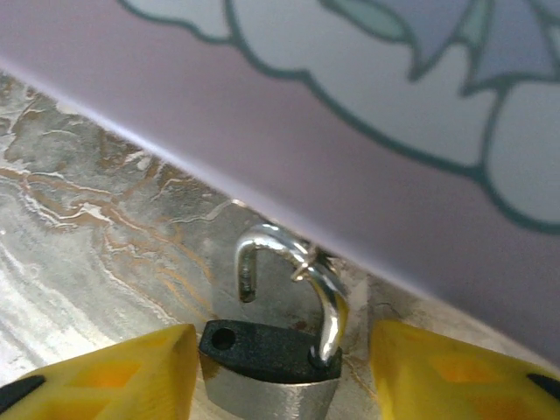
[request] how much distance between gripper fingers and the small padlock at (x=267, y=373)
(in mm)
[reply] Around 16 mm.
